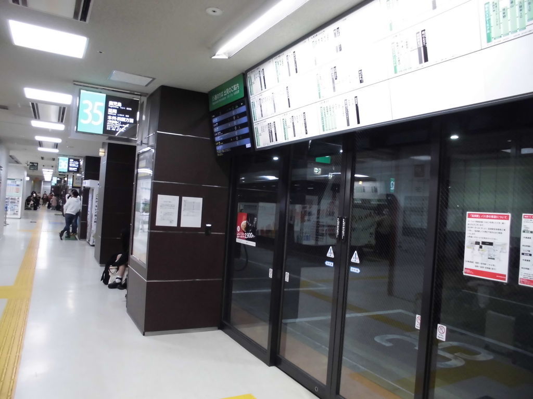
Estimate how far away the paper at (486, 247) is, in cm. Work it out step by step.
Edges: (489, 212), (485, 279)
Physical size ≈ 37.4 cm
Size in the image = sqrt((489 - 485)^2 + (279 - 212)^2) = 67 px
Focal length ≈ 400 px
Distance = focal length * physical size / size in the image = 400 * 37.4 / 67 = 223.3 cm
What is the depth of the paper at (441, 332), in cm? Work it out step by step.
Edges: (442, 324), (440, 340)
Physical size ≈ 10.0 cm
Size in the image = sqrt((442 - 440)^2 + (340 - 324)^2) = 16 px
Distance = focal length * physical size / size in the image = 400 * 10.0 / 16 = 250.0 cm
